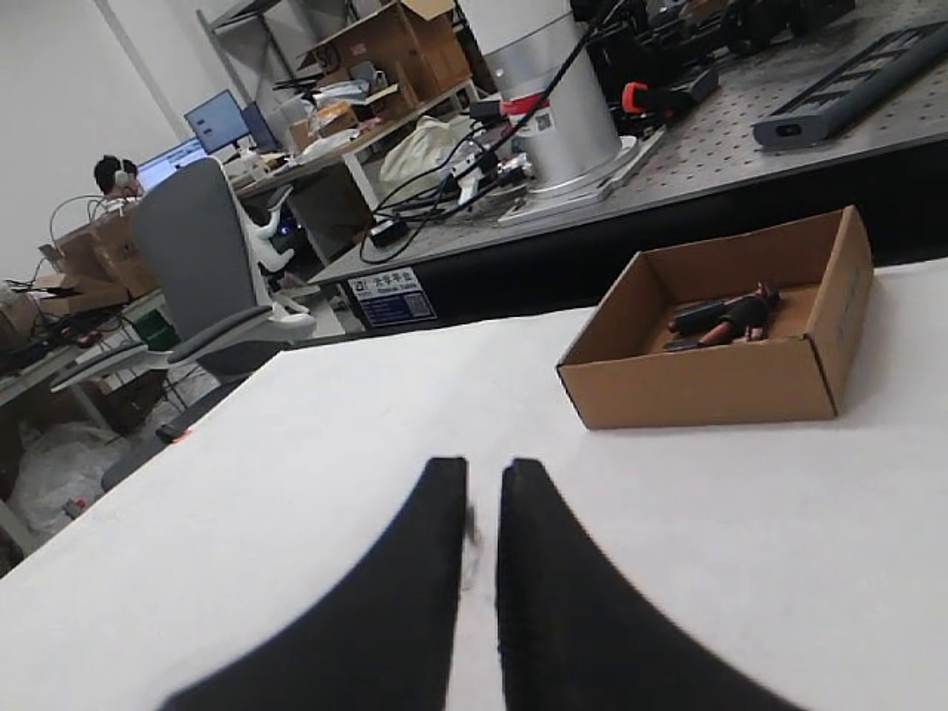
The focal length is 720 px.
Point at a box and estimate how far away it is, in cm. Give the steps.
Position in the image: (696, 388)
Endpoints: (559, 375), (867, 306)
Apparent span = sqrt((867 - 559)^2 + (375 - 306)^2) = 316 px
True span: about 18.5 cm
Depth = focal length * true span / apparent span = 720 * 18.5 / 316 = 42.2 cm
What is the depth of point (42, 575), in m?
0.657
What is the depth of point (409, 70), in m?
2.575
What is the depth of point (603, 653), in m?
0.072
